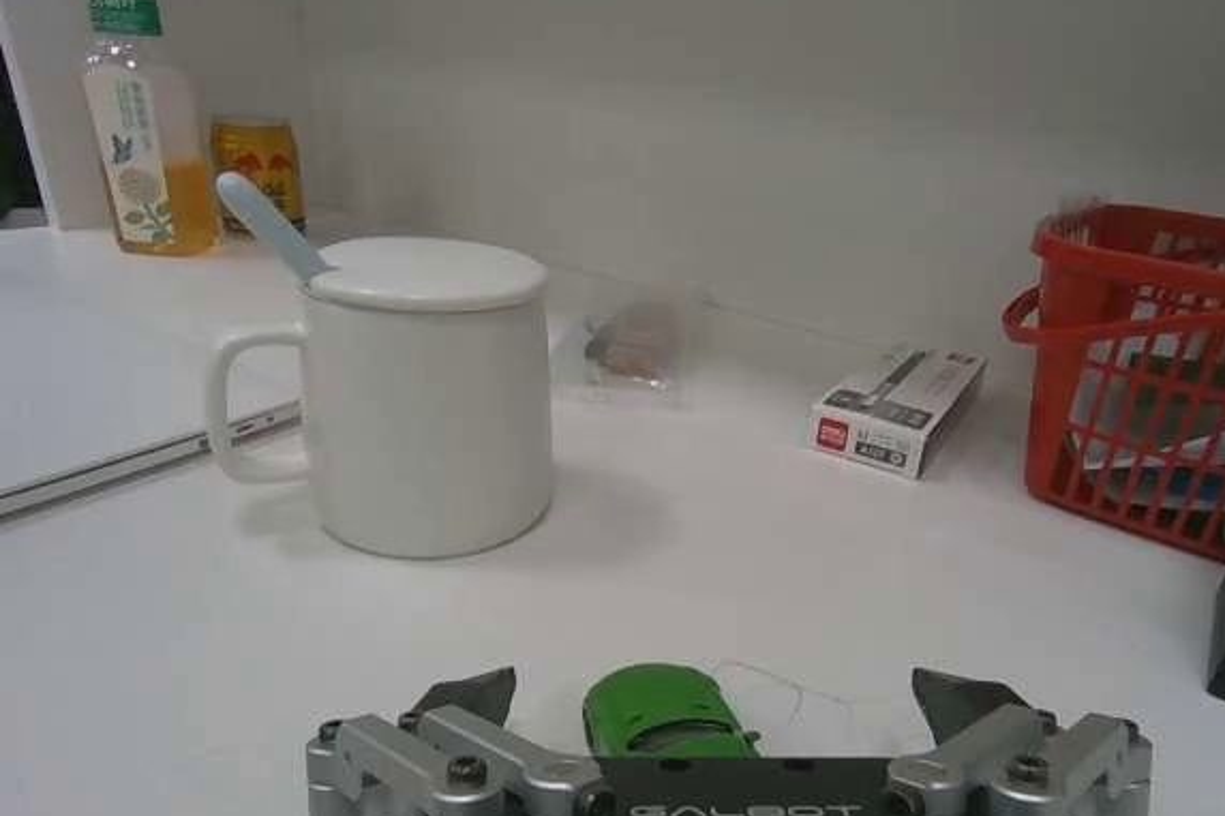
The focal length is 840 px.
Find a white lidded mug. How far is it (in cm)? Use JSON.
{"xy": [427, 390], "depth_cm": 27.2}
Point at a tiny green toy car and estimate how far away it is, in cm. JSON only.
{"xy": [667, 712], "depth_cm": 21.4}
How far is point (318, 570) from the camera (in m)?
0.29
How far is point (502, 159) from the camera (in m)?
0.70
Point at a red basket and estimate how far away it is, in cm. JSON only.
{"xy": [1200, 382], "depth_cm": 31.5}
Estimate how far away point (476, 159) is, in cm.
71.3
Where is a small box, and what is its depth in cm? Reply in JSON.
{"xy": [898, 410], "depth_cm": 41.1}
